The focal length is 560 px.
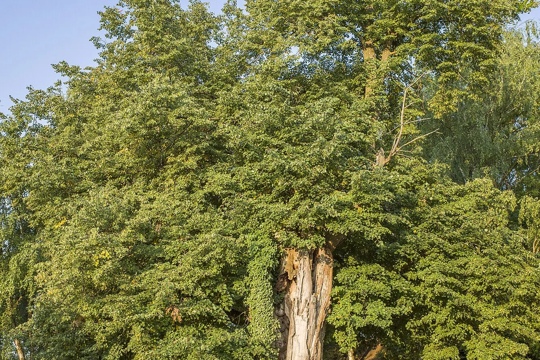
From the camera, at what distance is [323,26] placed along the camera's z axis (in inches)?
692

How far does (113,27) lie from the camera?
20.3 metres

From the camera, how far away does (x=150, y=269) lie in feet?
43.9

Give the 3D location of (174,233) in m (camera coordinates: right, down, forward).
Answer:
(-2.39, 1.34, 14.05)

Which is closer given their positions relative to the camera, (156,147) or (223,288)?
(223,288)

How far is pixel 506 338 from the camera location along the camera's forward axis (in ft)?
55.5

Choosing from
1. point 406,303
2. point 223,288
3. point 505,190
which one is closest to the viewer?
point 223,288

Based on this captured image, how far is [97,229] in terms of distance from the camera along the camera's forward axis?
1290 cm

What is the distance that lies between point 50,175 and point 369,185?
964 cm

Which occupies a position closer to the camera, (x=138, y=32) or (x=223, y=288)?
(x=223, y=288)

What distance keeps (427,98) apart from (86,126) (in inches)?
689

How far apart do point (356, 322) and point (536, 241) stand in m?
11.5

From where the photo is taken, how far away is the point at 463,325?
16304mm

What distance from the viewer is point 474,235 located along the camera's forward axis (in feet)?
57.3

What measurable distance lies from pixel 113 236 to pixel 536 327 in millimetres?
14164

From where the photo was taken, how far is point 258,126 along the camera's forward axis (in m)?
15.2

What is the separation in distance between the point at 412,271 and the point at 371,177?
418cm

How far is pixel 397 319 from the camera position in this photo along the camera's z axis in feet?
55.5

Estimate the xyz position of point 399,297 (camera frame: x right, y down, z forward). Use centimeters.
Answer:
(370, 337, 1614)

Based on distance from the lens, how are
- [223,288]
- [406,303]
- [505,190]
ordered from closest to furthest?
[223,288] < [406,303] < [505,190]

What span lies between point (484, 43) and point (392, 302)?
923cm

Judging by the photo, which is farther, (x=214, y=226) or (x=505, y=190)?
(x=505, y=190)

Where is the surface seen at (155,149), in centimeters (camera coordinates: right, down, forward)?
(-333, -89, 1643)
